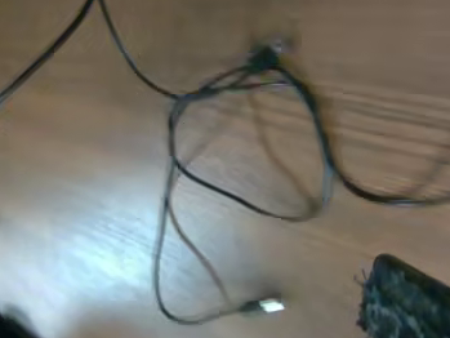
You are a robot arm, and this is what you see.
The horizontal offset in the image from the tool tip to the small pale plug at pixel column 268, row 303 is 6.9 cm to the right.
Along where the gripper points, the separation between its tips and the small pale plug at pixel column 268, row 303 is 15.2 cm.
In the wrist view, the vertical jog that puts the tool tip in line with the small pale plug at pixel column 268, row 303 is 18.0 cm down.
